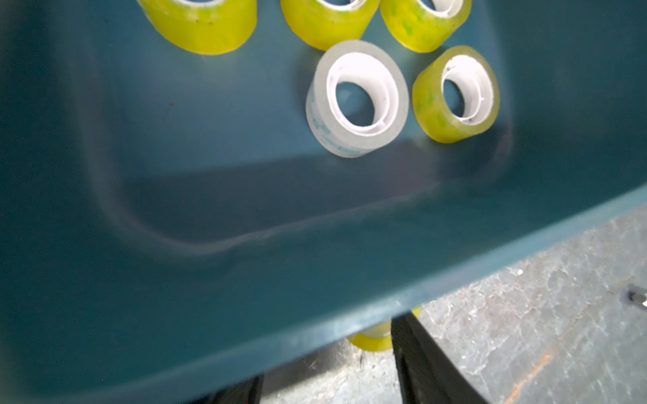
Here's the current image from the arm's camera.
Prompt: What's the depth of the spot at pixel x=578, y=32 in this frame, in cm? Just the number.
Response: 11.4

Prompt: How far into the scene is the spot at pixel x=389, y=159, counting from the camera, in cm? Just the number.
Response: 12.4

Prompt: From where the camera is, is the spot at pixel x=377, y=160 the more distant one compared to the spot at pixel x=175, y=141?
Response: yes

